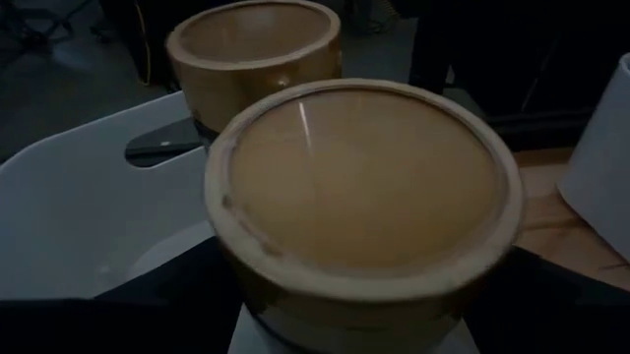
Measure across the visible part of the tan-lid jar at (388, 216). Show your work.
True size: about 6.1 cm
Opposite edges: (210, 216), (520, 216)
Size in the image = 520 - 210 = 310 px
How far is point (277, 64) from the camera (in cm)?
9.9
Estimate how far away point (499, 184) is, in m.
0.069
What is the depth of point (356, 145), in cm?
8.6
